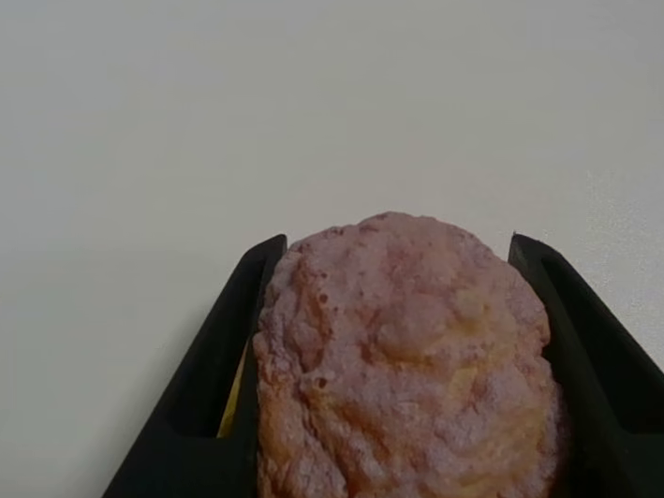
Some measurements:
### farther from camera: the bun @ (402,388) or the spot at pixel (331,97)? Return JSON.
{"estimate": "spot at pixel (331,97)"}

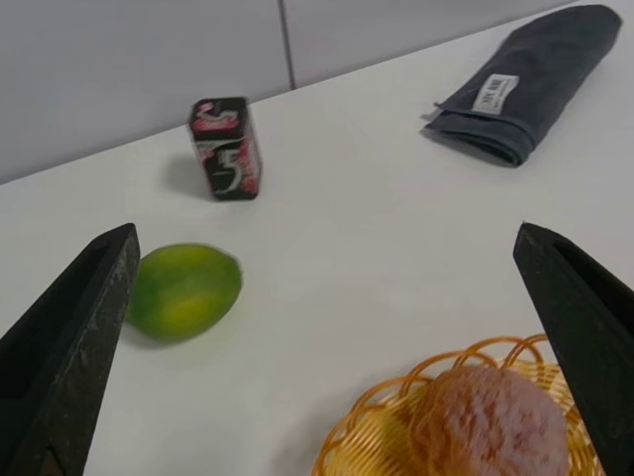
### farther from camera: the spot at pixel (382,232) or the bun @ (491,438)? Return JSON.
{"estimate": "spot at pixel (382,232)"}

